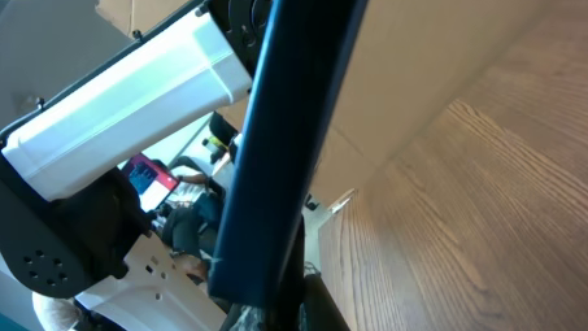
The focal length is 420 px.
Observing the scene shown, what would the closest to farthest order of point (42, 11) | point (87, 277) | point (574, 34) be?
point (87, 277) < point (574, 34) < point (42, 11)

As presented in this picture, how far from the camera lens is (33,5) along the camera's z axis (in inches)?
127.75

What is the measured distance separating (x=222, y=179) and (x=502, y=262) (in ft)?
10.488

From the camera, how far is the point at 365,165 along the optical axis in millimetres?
926

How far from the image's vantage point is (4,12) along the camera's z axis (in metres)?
3.239

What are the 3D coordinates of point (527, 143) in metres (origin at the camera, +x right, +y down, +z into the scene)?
(0.332, -0.032, 0.589)

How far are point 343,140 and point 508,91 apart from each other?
0.333m

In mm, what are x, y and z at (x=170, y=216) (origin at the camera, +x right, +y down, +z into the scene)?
(-600, 244, 2066)

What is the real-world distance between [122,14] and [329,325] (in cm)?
86.5

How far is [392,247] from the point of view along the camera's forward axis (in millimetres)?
696

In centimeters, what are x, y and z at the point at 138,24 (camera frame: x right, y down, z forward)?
(-30.3, -27.6, 80.1)

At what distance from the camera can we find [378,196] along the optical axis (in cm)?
84.7

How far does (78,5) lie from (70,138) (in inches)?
142.22

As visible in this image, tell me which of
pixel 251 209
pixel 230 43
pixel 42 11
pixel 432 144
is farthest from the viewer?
pixel 42 11

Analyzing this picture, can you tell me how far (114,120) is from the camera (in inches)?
10.72

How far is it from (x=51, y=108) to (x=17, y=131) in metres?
0.033

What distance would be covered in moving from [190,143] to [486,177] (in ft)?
10.909

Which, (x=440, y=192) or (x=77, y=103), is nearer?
(x=77, y=103)

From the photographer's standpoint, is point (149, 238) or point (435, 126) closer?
point (149, 238)

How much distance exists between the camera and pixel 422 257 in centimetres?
61.8

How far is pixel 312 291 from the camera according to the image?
8.1 centimetres

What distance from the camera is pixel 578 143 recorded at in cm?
51.5

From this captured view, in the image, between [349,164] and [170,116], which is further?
[349,164]
